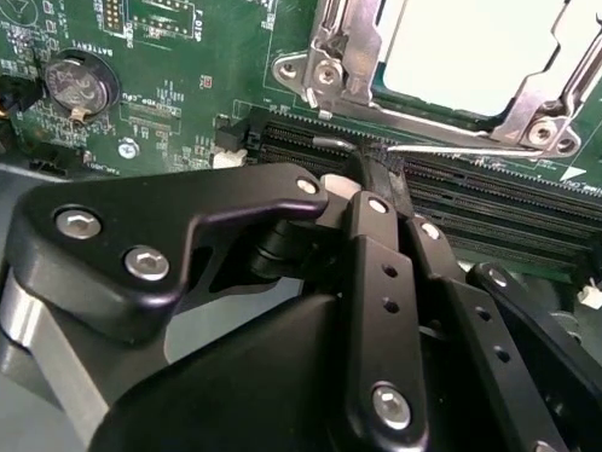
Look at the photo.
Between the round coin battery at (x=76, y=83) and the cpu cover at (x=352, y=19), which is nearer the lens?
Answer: The cpu cover.
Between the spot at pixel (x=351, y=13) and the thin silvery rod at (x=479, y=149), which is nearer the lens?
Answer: The spot at pixel (x=351, y=13).
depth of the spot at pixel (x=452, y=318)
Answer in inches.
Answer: 3.7 inches.
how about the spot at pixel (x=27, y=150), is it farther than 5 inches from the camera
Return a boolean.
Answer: True
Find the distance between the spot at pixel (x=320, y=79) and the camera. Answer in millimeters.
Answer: 143 millimeters.
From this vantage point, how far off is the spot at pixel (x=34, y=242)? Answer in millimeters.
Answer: 72 millimeters.
